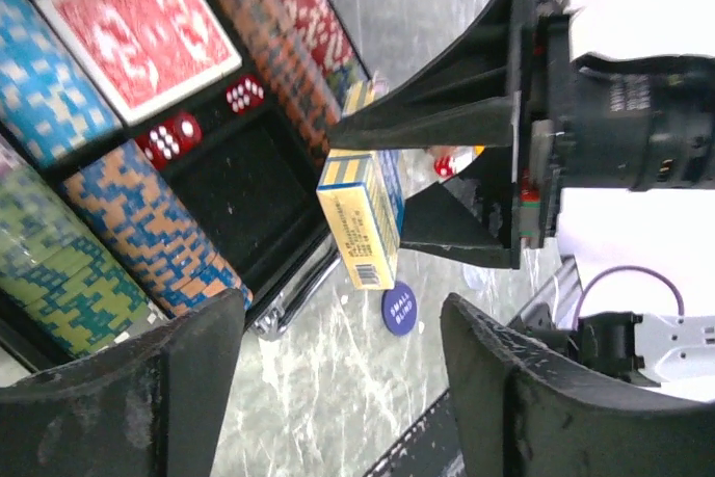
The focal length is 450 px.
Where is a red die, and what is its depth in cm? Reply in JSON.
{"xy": [244, 95], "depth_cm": 28.3}
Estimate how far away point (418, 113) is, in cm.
19.6
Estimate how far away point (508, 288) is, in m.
0.586
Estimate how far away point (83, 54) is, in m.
0.211
